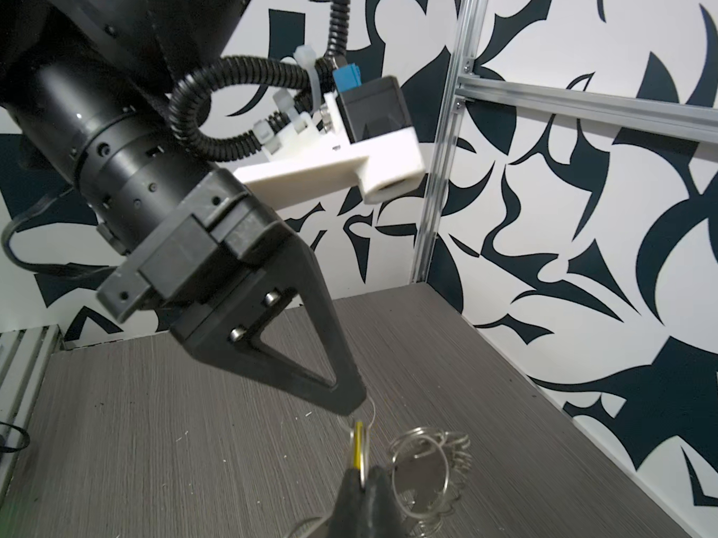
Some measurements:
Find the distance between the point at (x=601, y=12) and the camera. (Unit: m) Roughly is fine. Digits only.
0.48
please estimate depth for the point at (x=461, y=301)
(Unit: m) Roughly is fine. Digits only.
0.79
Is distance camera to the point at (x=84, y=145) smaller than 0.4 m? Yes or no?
yes
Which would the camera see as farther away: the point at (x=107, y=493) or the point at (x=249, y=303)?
point at (x=107, y=493)
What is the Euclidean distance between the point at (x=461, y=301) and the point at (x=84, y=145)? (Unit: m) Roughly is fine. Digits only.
0.74
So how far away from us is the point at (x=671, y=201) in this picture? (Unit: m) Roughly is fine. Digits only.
0.44
